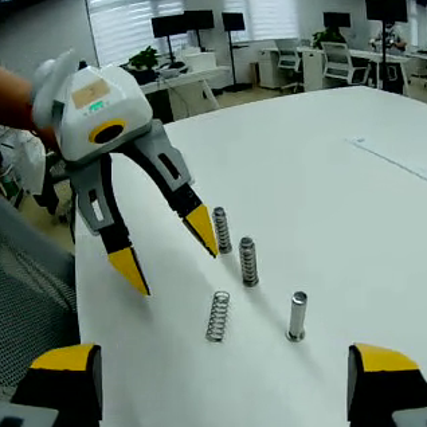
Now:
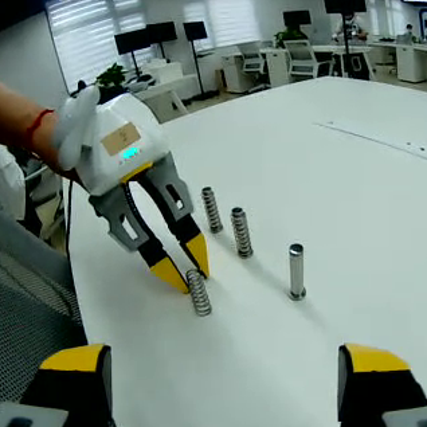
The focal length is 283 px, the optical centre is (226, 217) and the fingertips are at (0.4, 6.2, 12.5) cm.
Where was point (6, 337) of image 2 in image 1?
[1, 335]
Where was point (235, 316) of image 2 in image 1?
[231, 345]
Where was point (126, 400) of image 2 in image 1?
[119, 422]
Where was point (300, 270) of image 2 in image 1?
[300, 316]
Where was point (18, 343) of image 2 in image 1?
[13, 341]
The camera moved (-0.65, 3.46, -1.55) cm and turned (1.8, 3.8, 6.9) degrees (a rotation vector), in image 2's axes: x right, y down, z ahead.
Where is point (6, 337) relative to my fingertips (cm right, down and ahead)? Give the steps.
Same point in image 1: (1, 335)
Lens distortion: too large to triangulate
Depth ≈ 20.5 cm
Right of the camera ≈ -22.6 cm
Down from the camera ≈ 12.4 cm
From the fingertips = (right, down, depth) - fingertips = (-22.6, 12.4, 20.5) - (0.4, 6.2, 12.5) = (-23.0, 6.2, 8.0) cm
Between the fingers? no
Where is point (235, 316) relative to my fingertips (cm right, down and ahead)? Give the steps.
Same point in image 1: (231, 345)
Lens distortion: too large to triangulate
Depth ≈ 24.9 cm
Right of the camera ≈ 0.9 cm
Down from the camera ≈ 9.1 cm
From the fingertips = (right, down, depth) - fingertips = (0.9, 9.1, 24.9) - (0.4, 6.2, 12.5) = (0.5, 2.9, 12.4) cm
Between the fingers? no
